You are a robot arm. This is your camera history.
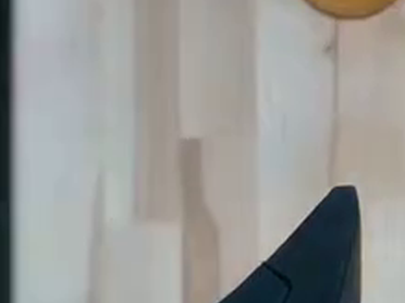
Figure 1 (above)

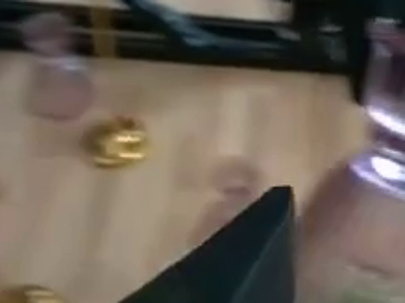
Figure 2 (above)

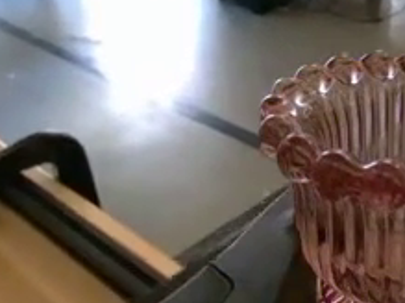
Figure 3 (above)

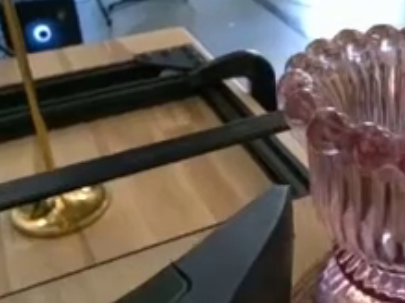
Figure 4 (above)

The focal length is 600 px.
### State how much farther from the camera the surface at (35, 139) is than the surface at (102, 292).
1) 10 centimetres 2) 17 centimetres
2

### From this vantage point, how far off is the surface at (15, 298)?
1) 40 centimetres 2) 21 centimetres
1

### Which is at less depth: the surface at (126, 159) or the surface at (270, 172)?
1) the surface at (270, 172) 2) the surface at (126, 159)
2

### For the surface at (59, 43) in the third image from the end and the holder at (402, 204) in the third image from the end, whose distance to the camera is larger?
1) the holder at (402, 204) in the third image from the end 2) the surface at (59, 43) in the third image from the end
2

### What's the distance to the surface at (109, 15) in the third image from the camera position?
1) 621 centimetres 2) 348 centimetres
2

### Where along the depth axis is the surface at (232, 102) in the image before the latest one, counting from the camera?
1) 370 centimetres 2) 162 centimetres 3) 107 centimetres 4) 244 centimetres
4

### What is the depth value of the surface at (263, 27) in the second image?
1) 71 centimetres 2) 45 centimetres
1

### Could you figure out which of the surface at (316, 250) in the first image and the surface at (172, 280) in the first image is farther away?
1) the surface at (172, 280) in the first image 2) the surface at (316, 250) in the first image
1

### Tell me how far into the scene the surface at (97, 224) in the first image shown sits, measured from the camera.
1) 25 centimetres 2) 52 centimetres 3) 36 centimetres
3

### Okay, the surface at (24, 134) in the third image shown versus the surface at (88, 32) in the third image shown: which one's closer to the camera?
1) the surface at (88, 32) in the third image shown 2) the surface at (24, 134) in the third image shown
2

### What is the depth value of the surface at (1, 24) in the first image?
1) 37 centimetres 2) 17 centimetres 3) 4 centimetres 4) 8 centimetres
1

